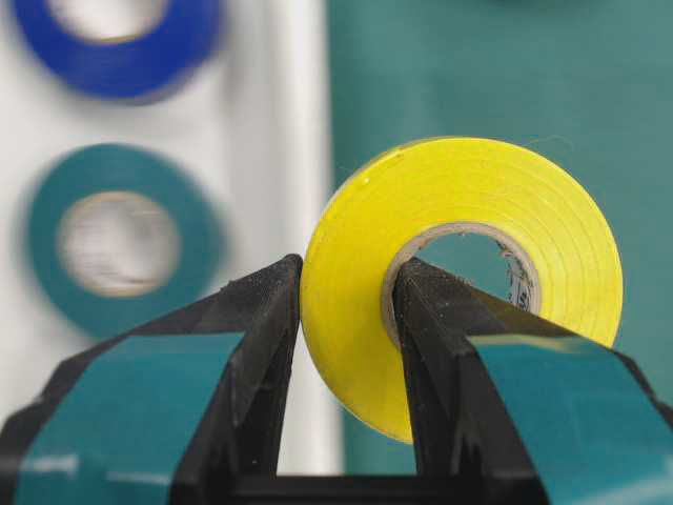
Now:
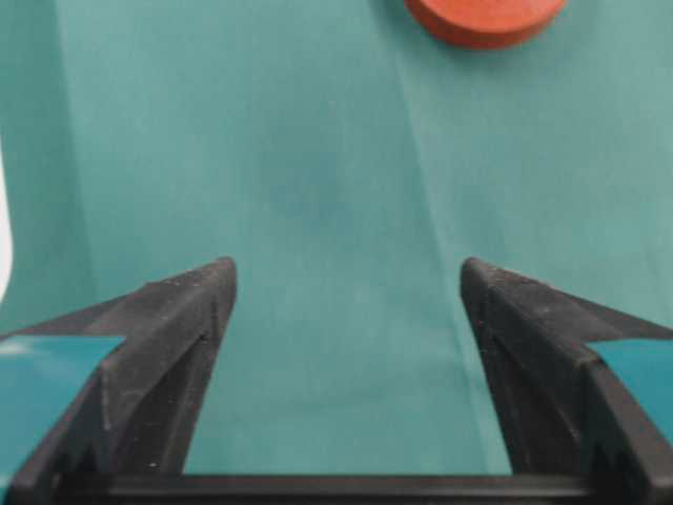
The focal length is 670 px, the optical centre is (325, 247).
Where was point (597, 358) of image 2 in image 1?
on the gripper
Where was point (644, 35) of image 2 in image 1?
out of view
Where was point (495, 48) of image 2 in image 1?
out of view
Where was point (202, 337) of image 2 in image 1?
on the gripper
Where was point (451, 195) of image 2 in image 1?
out of view
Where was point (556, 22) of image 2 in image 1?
out of view
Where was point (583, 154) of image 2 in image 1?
out of view
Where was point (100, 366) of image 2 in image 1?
on the gripper
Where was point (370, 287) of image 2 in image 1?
out of view
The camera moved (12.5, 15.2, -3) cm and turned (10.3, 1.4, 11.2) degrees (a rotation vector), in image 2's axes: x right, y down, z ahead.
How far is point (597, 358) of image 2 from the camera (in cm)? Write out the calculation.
Match in image 1: it moves with the camera, so can't triangulate
Depth by eye ≈ 9.6 cm
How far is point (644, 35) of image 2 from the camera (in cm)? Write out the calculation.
Match in image 1: out of view, so can't triangulate
Depth by eye ≈ 27.2 cm
